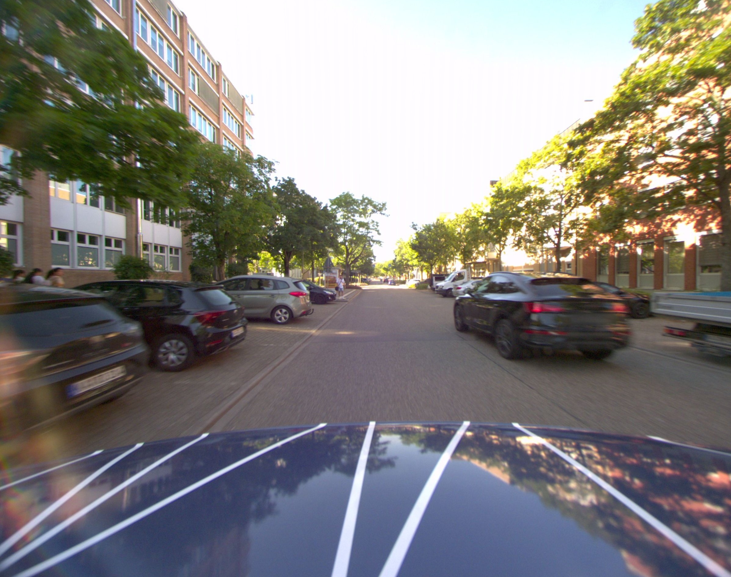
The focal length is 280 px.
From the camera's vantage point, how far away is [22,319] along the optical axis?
2.43 meters

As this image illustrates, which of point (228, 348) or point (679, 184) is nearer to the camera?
point (228, 348)

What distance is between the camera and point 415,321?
1011 centimetres

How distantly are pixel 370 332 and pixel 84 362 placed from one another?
646 cm

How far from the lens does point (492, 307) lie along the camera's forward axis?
18.9 ft

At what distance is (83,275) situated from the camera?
1671 cm

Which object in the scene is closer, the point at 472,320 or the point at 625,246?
the point at 472,320

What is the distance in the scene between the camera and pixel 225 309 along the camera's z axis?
5287mm

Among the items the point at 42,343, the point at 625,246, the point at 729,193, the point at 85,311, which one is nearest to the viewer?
the point at 42,343

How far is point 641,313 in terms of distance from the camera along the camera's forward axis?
11.4 feet

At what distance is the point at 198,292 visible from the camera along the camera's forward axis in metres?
5.27

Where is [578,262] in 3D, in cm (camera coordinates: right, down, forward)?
(1913, -236, 2430)

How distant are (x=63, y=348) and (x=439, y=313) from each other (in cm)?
1142

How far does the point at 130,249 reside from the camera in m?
19.5

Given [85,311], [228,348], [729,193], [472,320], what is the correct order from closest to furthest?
1. [85,311]
2. [228,348]
3. [472,320]
4. [729,193]

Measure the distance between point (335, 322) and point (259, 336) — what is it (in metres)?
3.39

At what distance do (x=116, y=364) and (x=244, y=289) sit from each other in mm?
6295

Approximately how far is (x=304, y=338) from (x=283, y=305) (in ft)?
5.86

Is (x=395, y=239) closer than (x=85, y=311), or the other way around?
(x=85, y=311)

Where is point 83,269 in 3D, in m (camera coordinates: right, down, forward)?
(-16.67, -1.14, 16.97)

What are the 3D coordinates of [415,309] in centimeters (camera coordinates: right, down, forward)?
(256, 104, 1394)

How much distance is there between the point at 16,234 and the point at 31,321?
727 inches

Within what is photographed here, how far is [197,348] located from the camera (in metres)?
4.48
